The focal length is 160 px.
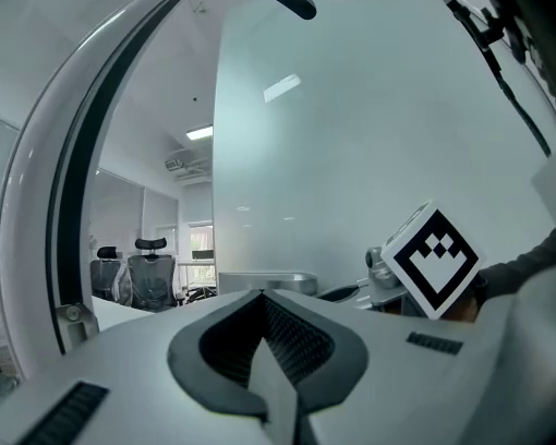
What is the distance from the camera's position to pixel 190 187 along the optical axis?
437.8cm

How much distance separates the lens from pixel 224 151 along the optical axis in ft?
1.12

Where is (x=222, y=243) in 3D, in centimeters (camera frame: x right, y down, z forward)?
(-11.2, 4.5, 32.5)

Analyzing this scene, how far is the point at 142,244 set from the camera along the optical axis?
153.6 cm

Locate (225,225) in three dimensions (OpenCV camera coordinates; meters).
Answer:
(-0.109, 0.006, 0.328)

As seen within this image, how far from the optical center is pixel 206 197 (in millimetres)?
4407

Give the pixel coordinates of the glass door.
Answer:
(371, 149)

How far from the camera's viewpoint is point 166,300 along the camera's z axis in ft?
4.96

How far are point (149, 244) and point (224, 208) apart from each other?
1889 mm

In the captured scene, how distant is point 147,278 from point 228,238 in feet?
6.06

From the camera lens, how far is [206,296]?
236.8 cm

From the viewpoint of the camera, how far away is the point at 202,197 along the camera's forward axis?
14.467 ft

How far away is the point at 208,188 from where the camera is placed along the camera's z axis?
4.39 metres

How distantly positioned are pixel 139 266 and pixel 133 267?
66mm
